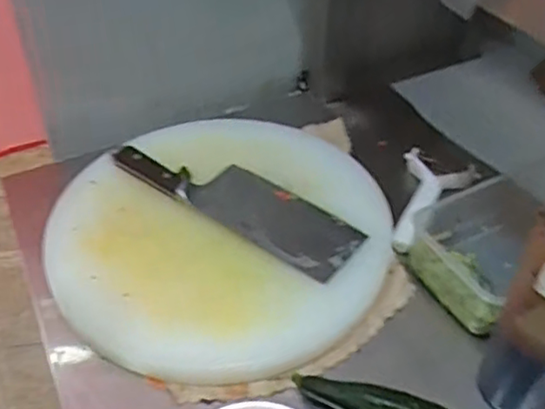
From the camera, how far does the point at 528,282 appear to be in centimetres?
48.5

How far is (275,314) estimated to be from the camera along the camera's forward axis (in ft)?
2.041

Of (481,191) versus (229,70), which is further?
(229,70)

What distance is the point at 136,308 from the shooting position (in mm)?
641

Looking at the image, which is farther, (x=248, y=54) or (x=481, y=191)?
(x=248, y=54)

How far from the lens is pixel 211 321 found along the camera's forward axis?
0.623 metres

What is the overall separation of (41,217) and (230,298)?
0.833 feet

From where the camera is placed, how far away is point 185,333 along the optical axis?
2.022 ft

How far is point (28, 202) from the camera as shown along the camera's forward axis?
0.756 m

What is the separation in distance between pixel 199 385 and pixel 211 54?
24.31 inches

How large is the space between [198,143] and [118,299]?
0.236m

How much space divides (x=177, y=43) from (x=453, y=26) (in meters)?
0.397

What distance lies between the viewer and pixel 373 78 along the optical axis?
3.076 ft

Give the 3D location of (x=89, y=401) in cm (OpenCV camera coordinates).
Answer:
(-16.5, 17.7, 57.6)

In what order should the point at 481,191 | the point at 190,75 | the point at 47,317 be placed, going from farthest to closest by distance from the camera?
1. the point at 190,75
2. the point at 481,191
3. the point at 47,317

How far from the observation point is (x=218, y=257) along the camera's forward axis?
678 millimetres

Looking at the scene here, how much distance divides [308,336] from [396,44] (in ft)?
1.570

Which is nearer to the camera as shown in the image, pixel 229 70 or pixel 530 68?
pixel 530 68

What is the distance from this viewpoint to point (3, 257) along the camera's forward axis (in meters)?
1.792

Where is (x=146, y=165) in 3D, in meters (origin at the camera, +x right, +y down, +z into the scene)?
(-0.148, -0.045, 0.756)

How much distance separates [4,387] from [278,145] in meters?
1.092

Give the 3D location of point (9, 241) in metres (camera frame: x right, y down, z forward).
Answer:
(-0.751, 0.106, 1.824)

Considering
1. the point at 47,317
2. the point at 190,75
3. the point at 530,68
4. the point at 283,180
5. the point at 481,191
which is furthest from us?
the point at 190,75
